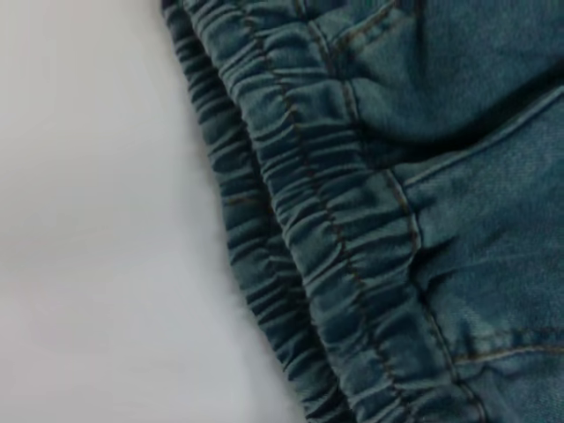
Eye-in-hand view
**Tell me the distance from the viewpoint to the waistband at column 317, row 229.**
17.4 cm.

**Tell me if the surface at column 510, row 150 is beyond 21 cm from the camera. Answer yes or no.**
No.

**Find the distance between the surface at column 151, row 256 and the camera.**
19.3 cm.

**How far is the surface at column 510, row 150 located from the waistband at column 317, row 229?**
6.4 cm.

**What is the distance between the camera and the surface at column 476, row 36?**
19.2 cm.

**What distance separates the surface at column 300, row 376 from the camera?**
18.4 cm.

